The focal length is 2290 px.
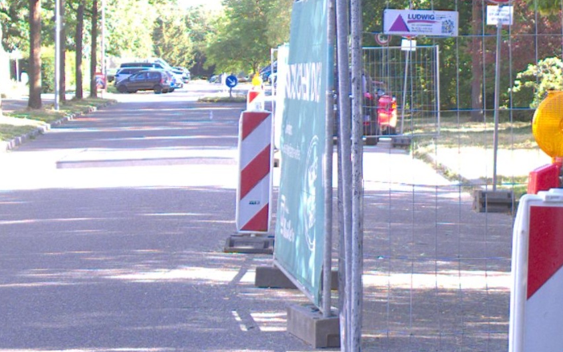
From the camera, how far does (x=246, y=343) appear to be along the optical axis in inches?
507

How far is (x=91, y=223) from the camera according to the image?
75.2ft

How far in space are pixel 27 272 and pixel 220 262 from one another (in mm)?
1583

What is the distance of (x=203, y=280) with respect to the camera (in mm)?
16517

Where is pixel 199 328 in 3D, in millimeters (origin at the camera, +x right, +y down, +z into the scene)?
(-482, 895, 13556)

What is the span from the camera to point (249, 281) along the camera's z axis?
1665 centimetres

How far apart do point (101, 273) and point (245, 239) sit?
3577mm

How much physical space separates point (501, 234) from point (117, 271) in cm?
565

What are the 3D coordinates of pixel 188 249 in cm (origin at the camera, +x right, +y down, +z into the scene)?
(-79, 61, 1938)

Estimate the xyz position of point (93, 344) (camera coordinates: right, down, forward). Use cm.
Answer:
(-104, 93, 1279)

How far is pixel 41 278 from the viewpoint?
16.9 metres

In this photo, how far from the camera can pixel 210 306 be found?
14.8 m

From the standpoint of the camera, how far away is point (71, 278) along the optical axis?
16898mm

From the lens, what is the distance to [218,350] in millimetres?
12451

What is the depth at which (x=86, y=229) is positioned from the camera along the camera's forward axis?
22002 mm
